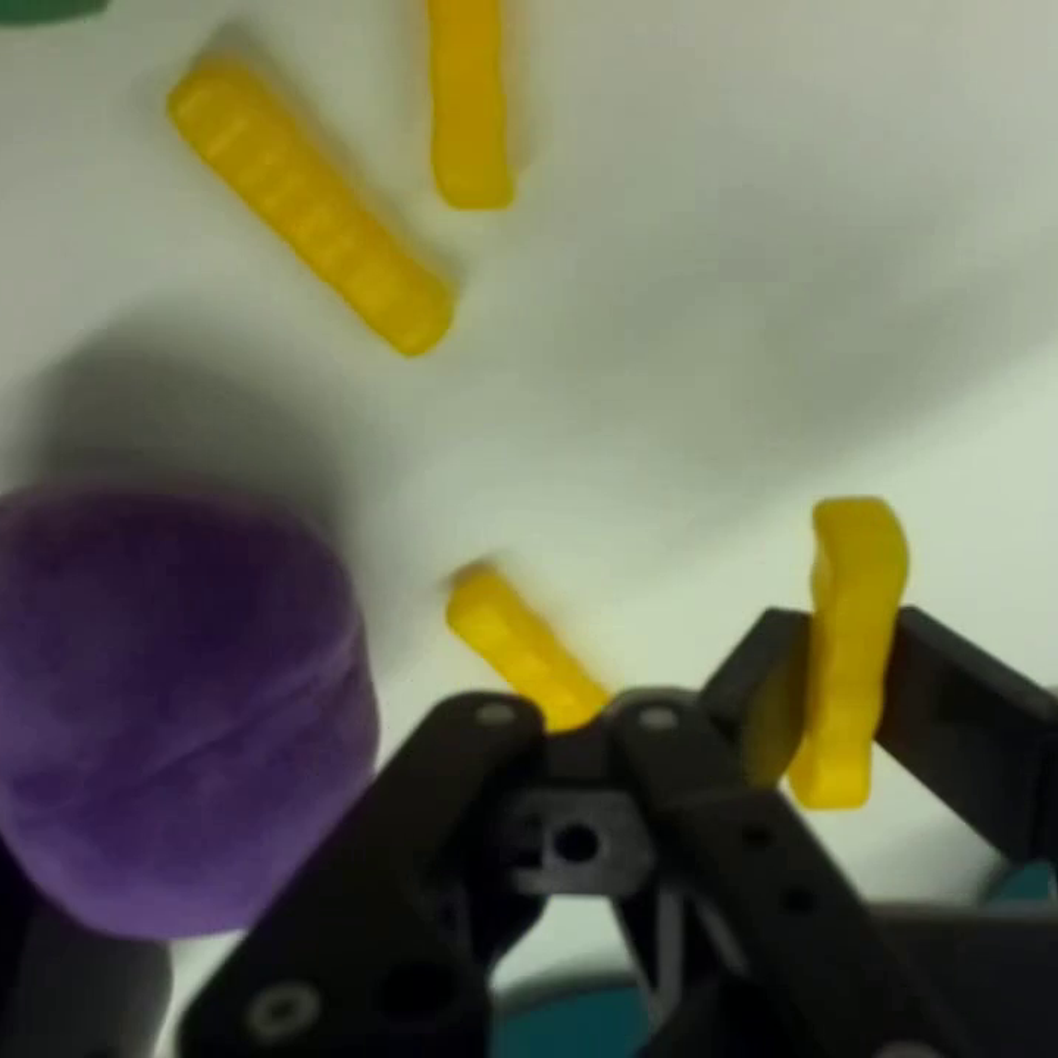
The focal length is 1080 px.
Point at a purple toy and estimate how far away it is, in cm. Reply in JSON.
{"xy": [131, 637], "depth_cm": 15.1}
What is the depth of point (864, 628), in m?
0.150
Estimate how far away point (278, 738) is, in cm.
16.3
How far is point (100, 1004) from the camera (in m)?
0.215
